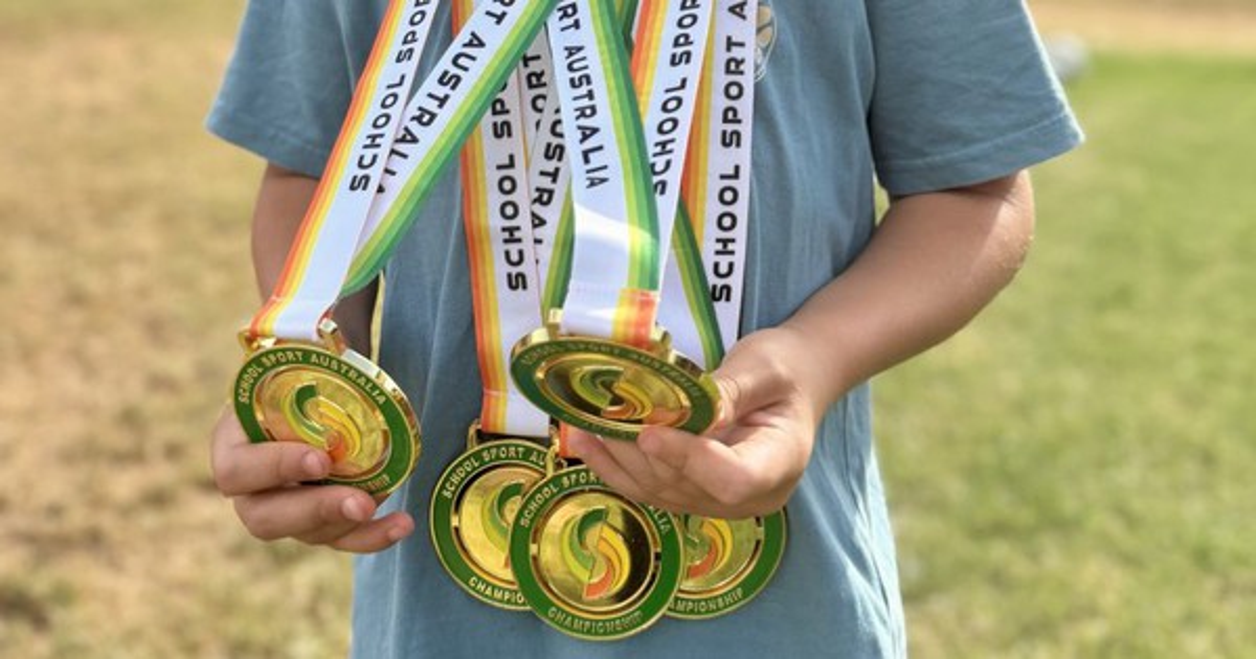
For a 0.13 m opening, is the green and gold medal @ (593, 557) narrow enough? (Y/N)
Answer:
Y.
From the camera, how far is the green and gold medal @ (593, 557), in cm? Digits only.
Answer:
92.6
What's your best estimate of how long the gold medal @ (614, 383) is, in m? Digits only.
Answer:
0.069
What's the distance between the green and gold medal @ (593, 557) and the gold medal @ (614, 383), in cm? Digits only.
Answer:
14.4
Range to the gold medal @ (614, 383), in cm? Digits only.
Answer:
80.0
